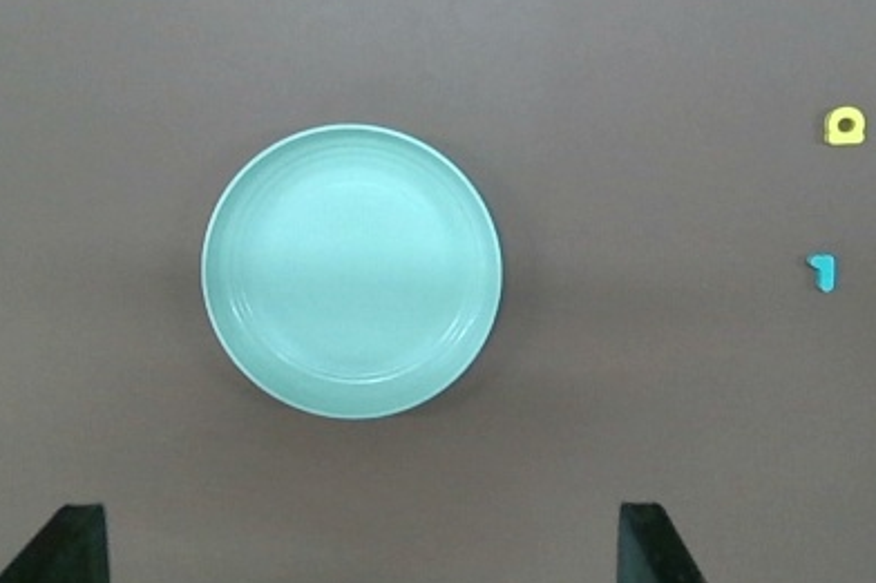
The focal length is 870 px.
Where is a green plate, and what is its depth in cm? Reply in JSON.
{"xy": [351, 264], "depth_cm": 59.1}
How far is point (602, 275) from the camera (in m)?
0.59
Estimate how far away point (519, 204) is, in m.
0.59
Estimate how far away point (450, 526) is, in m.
0.62
